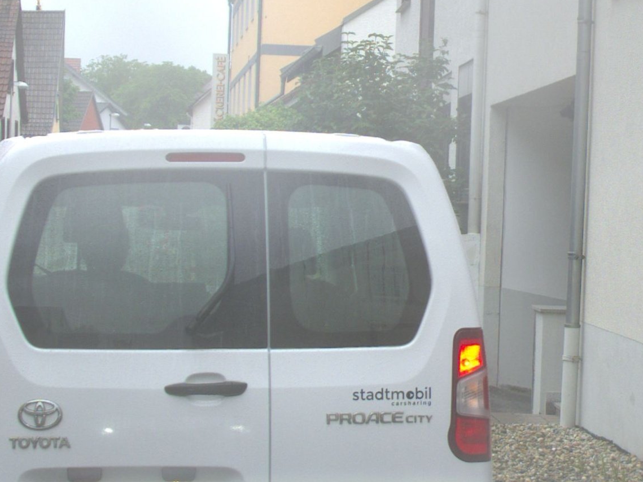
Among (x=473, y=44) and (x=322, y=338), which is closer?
(x=322, y=338)

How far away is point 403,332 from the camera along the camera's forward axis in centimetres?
585

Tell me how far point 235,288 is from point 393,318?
19.3 inches

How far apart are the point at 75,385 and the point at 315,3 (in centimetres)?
4902

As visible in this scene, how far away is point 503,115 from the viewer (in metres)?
19.6

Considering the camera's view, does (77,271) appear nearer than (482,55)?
Yes

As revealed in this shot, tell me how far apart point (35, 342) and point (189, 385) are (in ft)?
1.54

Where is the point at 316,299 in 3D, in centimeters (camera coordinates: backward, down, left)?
(-582, 18, 1)

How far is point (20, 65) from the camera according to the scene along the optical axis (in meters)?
78.5

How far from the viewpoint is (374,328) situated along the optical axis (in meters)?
5.85

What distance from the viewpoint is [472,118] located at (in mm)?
22470

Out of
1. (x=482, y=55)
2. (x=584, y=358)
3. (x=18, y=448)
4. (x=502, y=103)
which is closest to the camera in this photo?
(x=18, y=448)

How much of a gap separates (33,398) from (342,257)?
1.01 metres

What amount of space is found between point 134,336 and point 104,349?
0.10 m

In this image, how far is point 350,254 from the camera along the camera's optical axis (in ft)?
19.4

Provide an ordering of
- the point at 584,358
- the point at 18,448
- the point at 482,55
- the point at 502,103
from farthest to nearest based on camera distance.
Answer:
the point at 482,55
the point at 502,103
the point at 584,358
the point at 18,448

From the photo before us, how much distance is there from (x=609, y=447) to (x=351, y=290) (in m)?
7.10

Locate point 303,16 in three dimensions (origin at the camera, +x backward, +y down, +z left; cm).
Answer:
(-5425, -626, 48)

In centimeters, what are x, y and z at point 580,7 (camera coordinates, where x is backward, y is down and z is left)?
(-1506, -181, -203)

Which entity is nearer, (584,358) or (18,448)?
(18,448)

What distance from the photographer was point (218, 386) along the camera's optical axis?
5781 mm

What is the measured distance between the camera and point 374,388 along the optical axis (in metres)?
5.80

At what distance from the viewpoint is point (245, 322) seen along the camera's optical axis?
5.78m
